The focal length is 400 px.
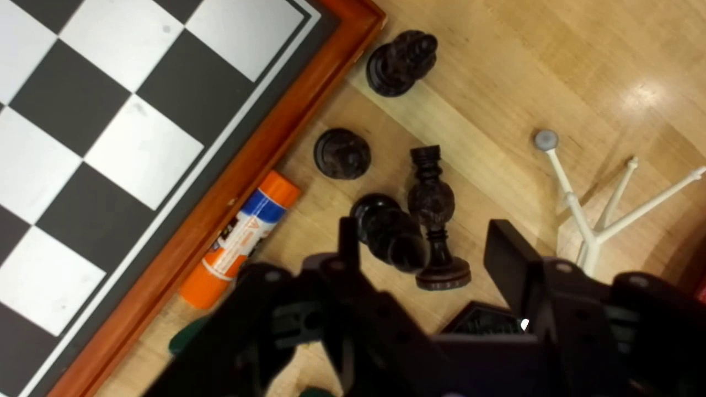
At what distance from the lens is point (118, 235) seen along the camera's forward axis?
199 mm

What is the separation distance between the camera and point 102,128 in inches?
7.57

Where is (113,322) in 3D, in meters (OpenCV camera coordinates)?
(-0.123, 0.063, 0.206)

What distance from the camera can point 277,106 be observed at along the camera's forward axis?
202 mm

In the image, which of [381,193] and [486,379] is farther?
[381,193]

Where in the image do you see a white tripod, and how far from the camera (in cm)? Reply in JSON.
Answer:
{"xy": [579, 215], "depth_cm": 22.7}

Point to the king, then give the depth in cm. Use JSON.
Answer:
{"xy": [388, 229], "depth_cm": 17.7}

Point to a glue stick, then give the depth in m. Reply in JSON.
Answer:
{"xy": [237, 237], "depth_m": 0.207}

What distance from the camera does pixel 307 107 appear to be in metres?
0.21

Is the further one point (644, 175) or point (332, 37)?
point (644, 175)

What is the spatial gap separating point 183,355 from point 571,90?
0.24 meters

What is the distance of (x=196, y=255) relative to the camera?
209mm

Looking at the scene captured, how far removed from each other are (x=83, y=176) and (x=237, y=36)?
10.0 cm

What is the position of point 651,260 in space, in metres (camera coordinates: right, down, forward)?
(0.192, 0.040, 0.261)

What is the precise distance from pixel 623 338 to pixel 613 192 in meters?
0.17

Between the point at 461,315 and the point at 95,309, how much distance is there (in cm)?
20.0

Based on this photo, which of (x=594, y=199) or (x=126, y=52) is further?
(x=594, y=199)

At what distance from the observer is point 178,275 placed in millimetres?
211

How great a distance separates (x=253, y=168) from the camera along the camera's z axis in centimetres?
20.7

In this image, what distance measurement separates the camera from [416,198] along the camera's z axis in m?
0.22
